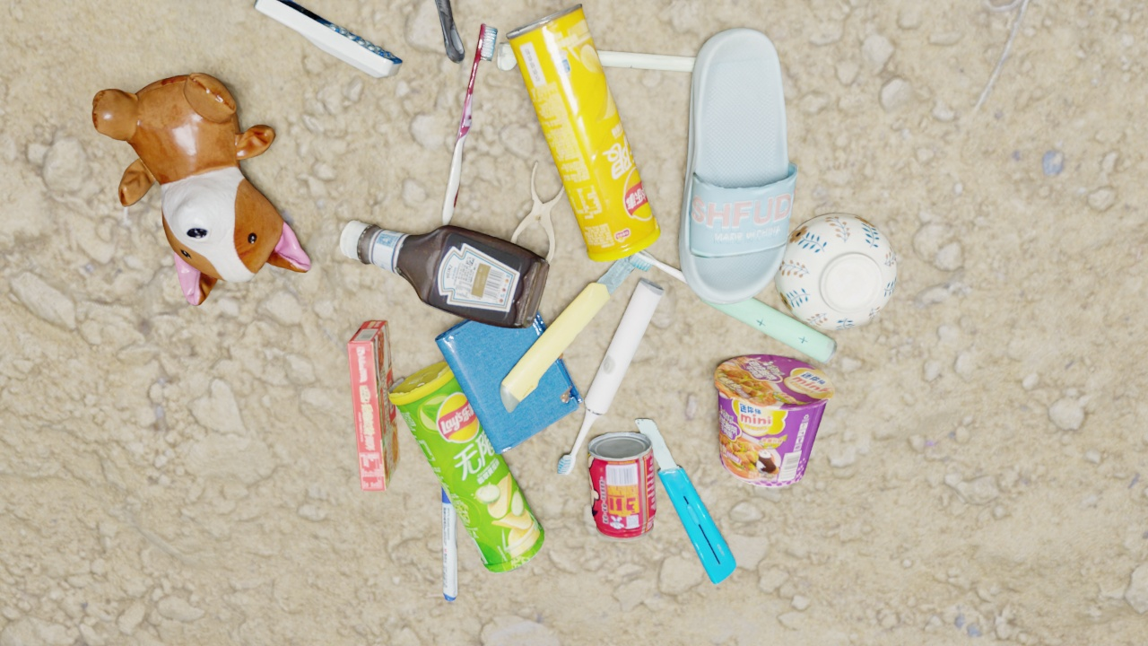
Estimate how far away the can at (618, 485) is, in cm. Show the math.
Edge pixels: (619, 432), (625, 539)
True size across the view: about 10.8 cm
Size in the image = sqrt((625 - 619)^2 + (539 - 432)^2) = 107 px
Focal length: about 820 px
Distance = focal length * true size / size in the image = 820 * 10.8 / 107 = 82.8 cm
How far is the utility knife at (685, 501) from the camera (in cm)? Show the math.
Edge pixels: (643, 418), (727, 577)
True size across the view: about 18.9 cm
Size in the image = sqrt((727 - 643)^2 + (577 - 418)^2) = 180 px
Distance = focal length * true size / size in the image = 820 * 18.9 / 180 = 86.1 cm
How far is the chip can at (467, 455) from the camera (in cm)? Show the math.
Edge pixels: (414, 372), (522, 564)
True size across the view: about 22.1 cm
Size in the image = sqrt((522 - 414)^2 + (564 - 372)^2) = 220 px
Distance = focal length * true size / size in the image = 820 * 22.1 / 220 = 82.4 cm
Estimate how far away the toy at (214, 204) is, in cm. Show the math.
Edge pixels: (170, 76), (233, 282)
True size across the view: about 19.2 cm
Size in the image = sqrt((233 - 170)^2 + (282 - 76)^2) = 215 px
Distance = focal length * true size / size in the image = 820 * 19.2 / 215 = 73.2 cm
